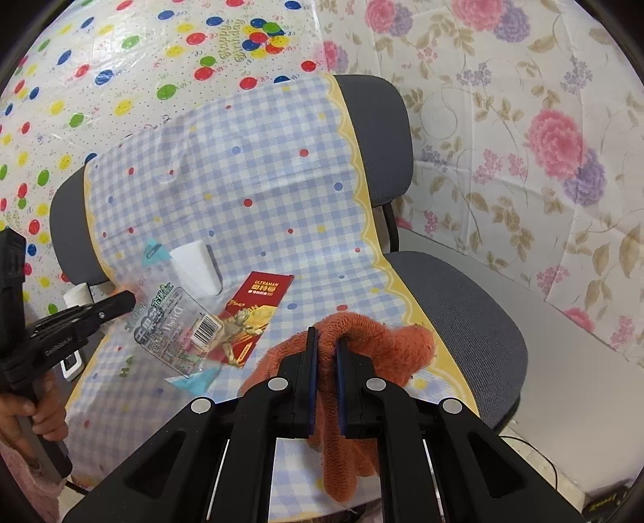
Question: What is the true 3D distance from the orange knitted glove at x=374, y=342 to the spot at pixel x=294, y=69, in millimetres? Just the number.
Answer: 745

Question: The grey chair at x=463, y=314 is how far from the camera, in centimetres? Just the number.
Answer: 27

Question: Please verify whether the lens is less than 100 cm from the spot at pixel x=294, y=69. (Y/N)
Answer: Y

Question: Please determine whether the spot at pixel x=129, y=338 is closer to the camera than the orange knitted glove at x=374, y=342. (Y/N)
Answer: N

